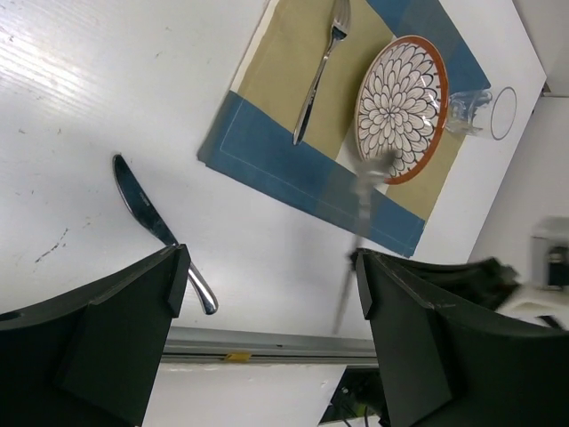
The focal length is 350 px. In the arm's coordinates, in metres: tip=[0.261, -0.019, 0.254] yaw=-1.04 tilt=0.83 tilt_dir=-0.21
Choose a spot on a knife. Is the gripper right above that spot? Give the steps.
Knife: pixel (133, 195)
Going straight down, the gripper lands at: (129, 172)
Error right in the picture ≈ 0.001 m
Error up in the picture ≈ -0.024 m
Picture right, in the arm's axes = (cos(yaw), sin(yaw)) = (cos(-1.04), sin(-1.04)) = (0.506, -0.862)
Picture up, in the arm's axes = (-sin(yaw), cos(yaw)) = (0.862, 0.506)
Move = error right × picture right + error up × picture up = 0.001 × (0.506, -0.862) + (-0.024) × (0.862, 0.506) = (-0.020, -0.013) m
New position = tip + move = (0.261, -0.019) + (-0.020, -0.013) = (0.241, -0.032) m
Distance to move = √((-0.020)² + (-0.013)²) = 0.024 m
Lined up (within 0.02 m)? 0.024 ≥ 0.02, so no
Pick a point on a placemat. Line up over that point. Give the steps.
Placemat: pixel (247, 146)
Going straight down, the gripper lands at: (129, 172)
Error right in the picture ≈ 0.129 m
Error up in the picture ≈ 0.017 m
Picture right, in the arm's axes = (cos(yaw), sin(yaw)) = (cos(-1.04), sin(-1.04)) = (0.506, -0.862)
Picture up, in the arm's axes = (-sin(yaw), cos(yaw)) = (0.862, 0.506)
Move = error right × picture right + error up × picture up = 0.129 × (0.506, -0.862) + 0.017 × (0.862, 0.506) = (0.080, -0.103) m
New position = tip + move = (0.261, -0.019) + (0.080, -0.103) = (0.341, -0.122) m
Distance to move = √(0.080² + (-0.103)²) = 0.130 m
Lined up to begin with (within 0.02 m)? 0.130 ≥ 0.02, so no
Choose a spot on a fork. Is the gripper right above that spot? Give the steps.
Fork: pixel (342, 12)
Going straight down, the gripper lands at: (129, 172)
Error right in the picture ≈ 0.262 m
Error up in the picture ≈ 0.170 m
Picture right, in the arm's axes = (cos(yaw), sin(yaw)) = (cos(-1.04), sin(-1.04)) = (0.506, -0.862)
Picture up, in the arm's axes = (-sin(yaw), cos(yaw)) = (0.862, 0.506)
Move = error right × picture right + error up × picture up = 0.262 × (0.506, -0.862) + 0.170 × (0.862, 0.506) = (0.279, -0.140) m
New position = tip + move = (0.261, -0.019) + (0.279, -0.140) = (0.540, -0.159) m
Distance to move = √(0.279² + (-0.140)²) = 0.312 m
Lined up (within 0.02 m)? 0.312 ≥ 0.02, so no
